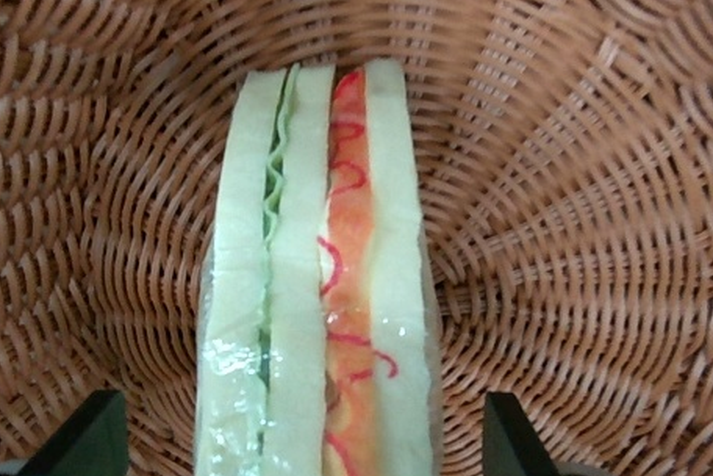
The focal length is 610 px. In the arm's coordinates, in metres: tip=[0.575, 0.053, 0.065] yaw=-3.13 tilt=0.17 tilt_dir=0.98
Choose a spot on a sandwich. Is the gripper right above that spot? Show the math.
Sandwich: at (315, 342)
Going straight down, the gripper lands at: (309, 401)
Error right in the image ≈ 0.006 m
Error up in the image ≈ 0.030 m
Image right, in the arm's axes = (cos(yaw), sin(yaw)) = (cos(-3.13), sin(-3.13)) = (-1.000, -0.012)
Image up, in the arm's axes = (-sin(yaw), cos(yaw)) = (0.012, -1.000)
Move = error right · image right + error up · image up = 0.006 · (-1.000, -0.012) + 0.030 · (0.012, -1.000) = (-0.006, -0.030) m
Target = tip + move = (0.575, 0.053) + (-0.006, -0.030) = (0.569, 0.023) m
Distance to move = √((-0.006)² + (-0.030)²) = 0.031 m
Lined up (within 0.02 m)? 0.031 ≥ 0.02, so no
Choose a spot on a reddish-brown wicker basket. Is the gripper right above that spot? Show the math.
Reddish-brown wicker basket: at (601, 137)
Going straight down, the gripper lands at: (309, 401)
Error right in the image ≈ 0.086 m
Error up in the image ≈ 0.062 m
Image right, in the arm's axes = (cos(yaw), sin(yaw)) = (cos(-3.13), sin(-3.13)) = (-1.000, -0.012)
Image up, in the arm's axes = (-sin(yaw), cos(yaw)) = (0.012, -1.000)
Move = error right · image right + error up · image up = 0.086 · (-1.000, -0.012) + 0.062 · (0.012, -1.000) = (-0.085, -0.063) m
Target = tip + move = (0.575, 0.053) + (-0.085, -0.063) = (0.490, -0.010) m
Distance to move = √((-0.085)² + (-0.063)²) = 0.106 m
Lined up (within 0.02 m)? 0.106 ≥ 0.02, so no
